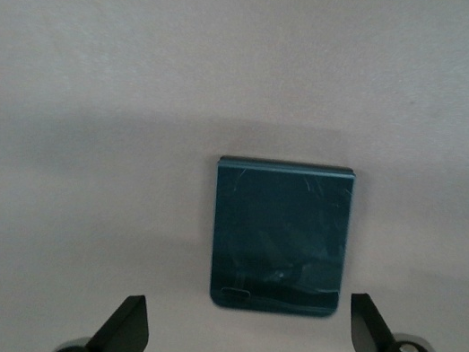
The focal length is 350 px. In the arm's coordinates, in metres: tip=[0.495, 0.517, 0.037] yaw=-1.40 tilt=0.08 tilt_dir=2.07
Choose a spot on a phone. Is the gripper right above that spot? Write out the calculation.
Phone: pixel (282, 236)
Going straight down, the gripper lands at: (254, 281)
Offset right in the picture: about 0.015 m
Offset up in the picture: about 0.025 m
Picture right, in the arm's axes = (cos(yaw), sin(yaw)) = (cos(-1.40), sin(-1.40)) = (0.170, -0.985)
Picture up, in the arm's axes = (-sin(yaw), cos(yaw)) = (0.985, 0.170)
Move = offset right * picture right + offset up * picture up = 0.015 * (0.170, -0.985) + 0.025 * (0.985, 0.170) = (0.027, -0.011) m
New position = tip + move = (0.495, 0.517) + (0.027, -0.011) = (0.522, 0.506) m
Distance to move = sqrt(0.027^2 + (-0.011)^2) = 0.029 m
Lined up (within 0.02 m)? 0.029 >= 0.02, so no
